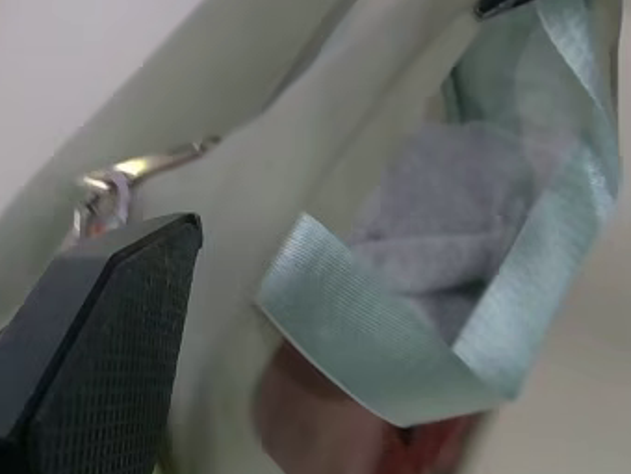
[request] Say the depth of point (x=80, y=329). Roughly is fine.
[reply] Maybe 70 mm.
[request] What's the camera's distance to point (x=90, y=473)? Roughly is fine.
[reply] Close to 72 mm.
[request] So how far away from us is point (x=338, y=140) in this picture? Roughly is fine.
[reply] The camera is 151 mm from point (x=338, y=140).
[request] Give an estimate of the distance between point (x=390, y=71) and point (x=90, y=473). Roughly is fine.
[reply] 113 mm or so.
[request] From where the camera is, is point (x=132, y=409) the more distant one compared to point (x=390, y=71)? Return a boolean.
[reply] False
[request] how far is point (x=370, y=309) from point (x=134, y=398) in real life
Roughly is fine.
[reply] Around 75 mm, point to point.
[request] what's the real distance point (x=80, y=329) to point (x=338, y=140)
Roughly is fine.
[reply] That's roughly 90 mm.
